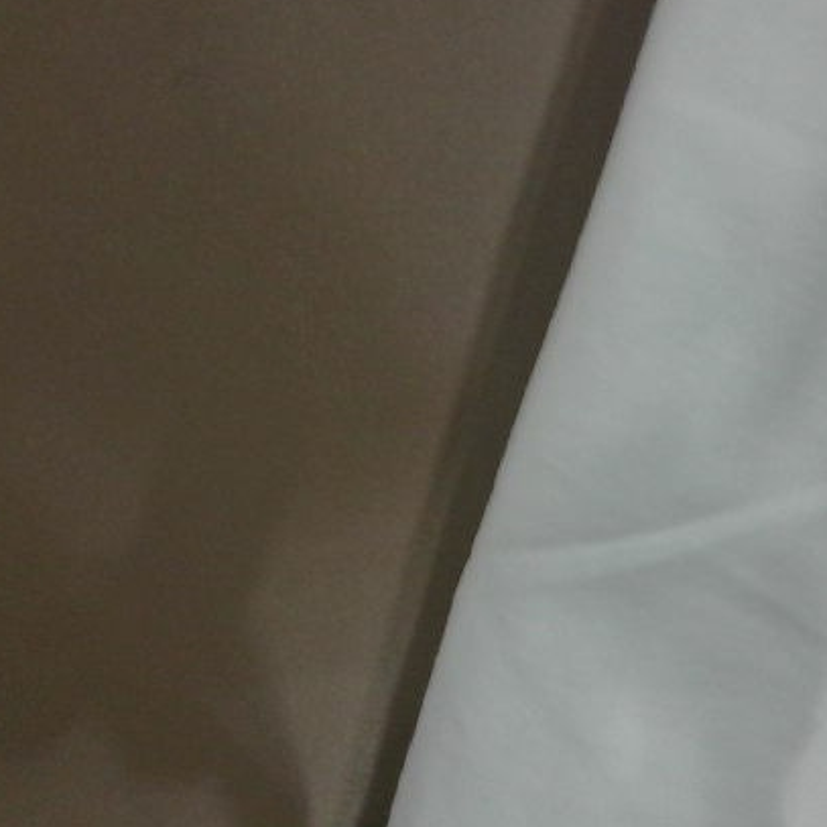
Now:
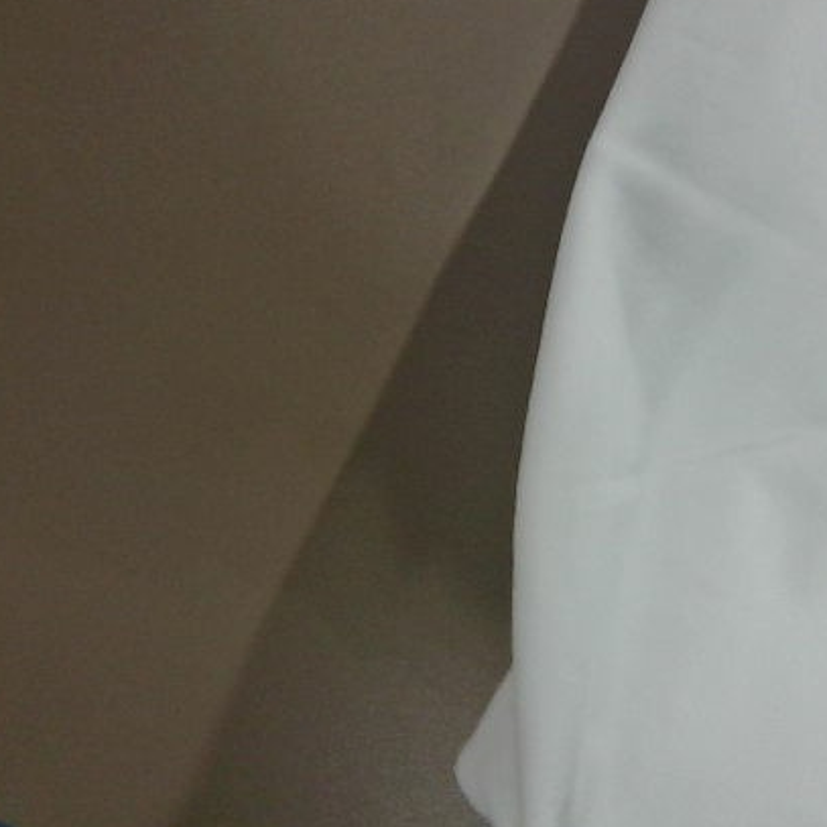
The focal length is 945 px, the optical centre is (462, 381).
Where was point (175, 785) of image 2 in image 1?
out of view
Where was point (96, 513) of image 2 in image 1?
out of view
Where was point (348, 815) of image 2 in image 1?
out of view
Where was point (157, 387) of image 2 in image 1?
out of view
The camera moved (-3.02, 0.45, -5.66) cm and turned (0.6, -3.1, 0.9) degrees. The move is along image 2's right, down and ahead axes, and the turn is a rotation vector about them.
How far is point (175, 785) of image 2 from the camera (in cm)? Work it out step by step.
Match in image 1: out of view, so can't triangulate
Estimated depth ≈ 19.8 cm
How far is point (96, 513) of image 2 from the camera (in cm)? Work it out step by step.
Match in image 1: out of view, so can't triangulate
Estimated depth ≈ 19.0 cm
